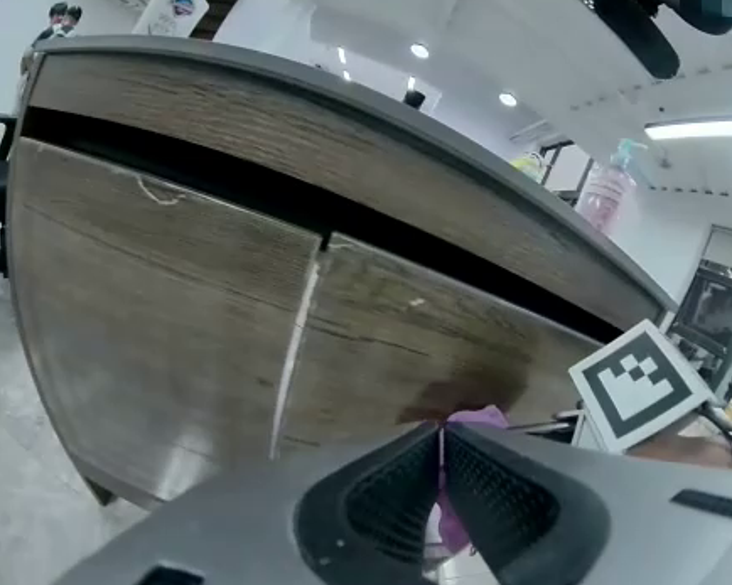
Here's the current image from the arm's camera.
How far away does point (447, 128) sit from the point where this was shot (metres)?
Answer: 0.134
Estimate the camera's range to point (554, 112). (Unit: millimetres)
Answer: 2169
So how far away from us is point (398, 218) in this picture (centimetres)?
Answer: 15.9
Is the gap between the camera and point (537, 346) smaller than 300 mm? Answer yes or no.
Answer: Yes.
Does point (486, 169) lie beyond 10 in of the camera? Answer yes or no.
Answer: No.
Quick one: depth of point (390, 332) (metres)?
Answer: 0.192
